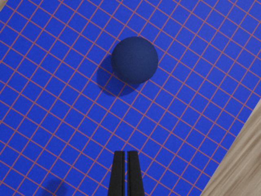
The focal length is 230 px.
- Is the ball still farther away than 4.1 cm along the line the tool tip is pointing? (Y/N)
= Y.
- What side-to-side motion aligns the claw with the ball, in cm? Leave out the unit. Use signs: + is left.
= -0.7
